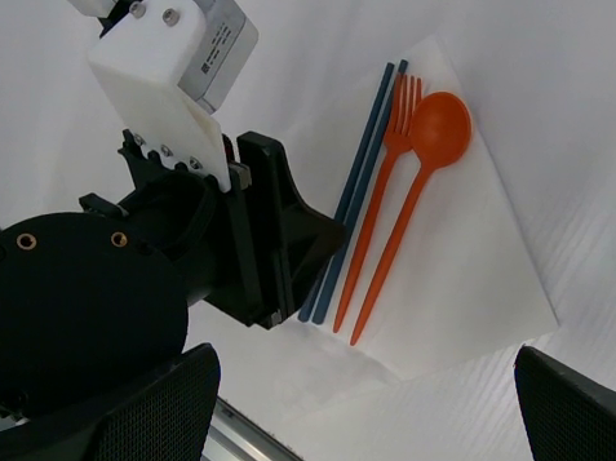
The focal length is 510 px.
Which is closer to the manipulator's fingertips, the white paper napkin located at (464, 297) or the orange fork?
Answer: white paper napkin
With respect to the gripper, is the orange spoon located at (441, 125) located on the left or on the right?
Answer: right
Along the approach vector, what's the offset from the TCP to the orange spoon located at (441, 125)? Report lengths in centimeters. Leave out the unit.
Answer: 19.4
